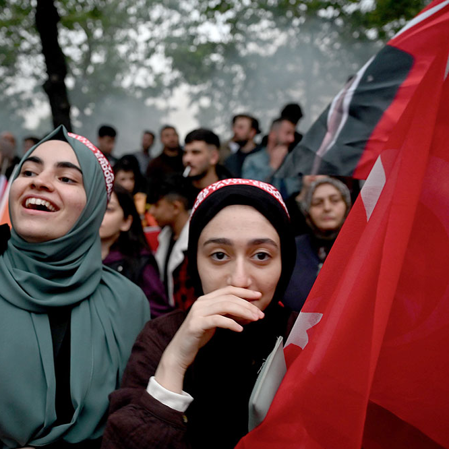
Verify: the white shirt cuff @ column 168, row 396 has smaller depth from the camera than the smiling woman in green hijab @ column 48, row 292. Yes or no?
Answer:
yes
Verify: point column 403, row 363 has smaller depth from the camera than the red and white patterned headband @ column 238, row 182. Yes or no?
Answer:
yes
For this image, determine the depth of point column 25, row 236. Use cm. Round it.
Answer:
approximately 116 cm
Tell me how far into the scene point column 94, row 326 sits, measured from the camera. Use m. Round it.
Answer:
approximately 1.17 m
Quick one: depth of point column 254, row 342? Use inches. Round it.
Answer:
approximately 42 in
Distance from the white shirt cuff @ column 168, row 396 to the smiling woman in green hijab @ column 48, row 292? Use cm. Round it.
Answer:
approximately 34 cm
